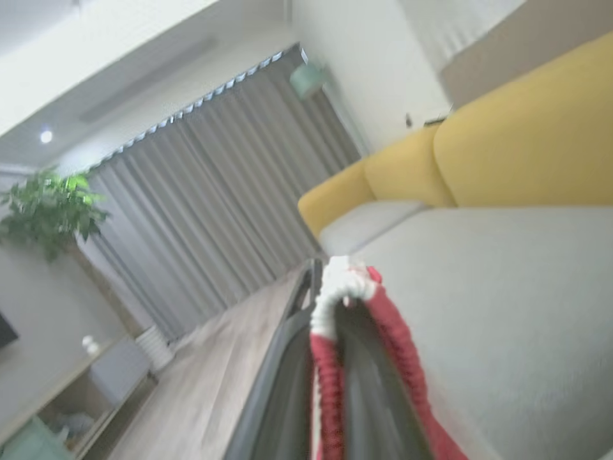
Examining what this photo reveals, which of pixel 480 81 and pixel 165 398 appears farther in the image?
pixel 165 398

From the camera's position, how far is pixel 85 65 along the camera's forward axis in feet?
7.554

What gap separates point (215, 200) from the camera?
11.478 ft

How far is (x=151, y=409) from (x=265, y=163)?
97.91 inches

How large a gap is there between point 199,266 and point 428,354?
326.8 cm

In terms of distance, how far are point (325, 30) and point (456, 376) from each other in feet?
9.181

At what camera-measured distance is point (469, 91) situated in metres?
1.458

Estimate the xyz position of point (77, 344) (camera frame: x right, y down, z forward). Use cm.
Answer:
(-181.6, 90.6, 248.1)

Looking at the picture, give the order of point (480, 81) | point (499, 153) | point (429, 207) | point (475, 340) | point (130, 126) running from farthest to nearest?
point (130, 126), point (429, 207), point (480, 81), point (499, 153), point (475, 340)

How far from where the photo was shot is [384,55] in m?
1.977

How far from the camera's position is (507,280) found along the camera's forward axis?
24.32 inches

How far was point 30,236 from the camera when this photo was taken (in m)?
2.524

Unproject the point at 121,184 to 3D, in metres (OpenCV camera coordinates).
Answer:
(-1.960, -0.484, 3.417)

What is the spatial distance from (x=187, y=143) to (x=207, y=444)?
291.3 centimetres

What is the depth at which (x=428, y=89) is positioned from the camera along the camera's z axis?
174.0cm

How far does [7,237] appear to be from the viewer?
2424mm

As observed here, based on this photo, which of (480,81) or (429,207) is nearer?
(480,81)

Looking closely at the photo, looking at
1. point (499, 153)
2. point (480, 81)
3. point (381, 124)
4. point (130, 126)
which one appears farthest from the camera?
point (130, 126)

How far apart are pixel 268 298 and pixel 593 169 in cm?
268.4

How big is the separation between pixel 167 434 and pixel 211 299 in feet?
6.439

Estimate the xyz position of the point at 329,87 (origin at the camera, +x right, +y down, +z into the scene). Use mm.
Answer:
(241, -1487, 3293)

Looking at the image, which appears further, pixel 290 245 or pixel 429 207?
pixel 290 245

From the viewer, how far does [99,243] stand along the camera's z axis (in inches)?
135.28
